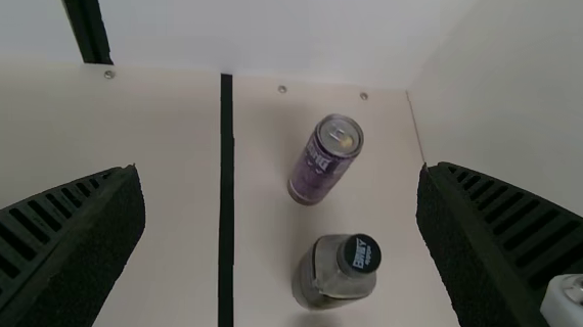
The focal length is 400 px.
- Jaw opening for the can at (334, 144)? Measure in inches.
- 2.0 inches or so.
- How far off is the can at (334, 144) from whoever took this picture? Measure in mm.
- Depth: 443 millimeters.
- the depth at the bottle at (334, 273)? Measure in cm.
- It's 39.0 centimeters away.
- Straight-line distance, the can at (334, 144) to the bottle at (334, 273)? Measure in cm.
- It's about 13.6 centimeters.
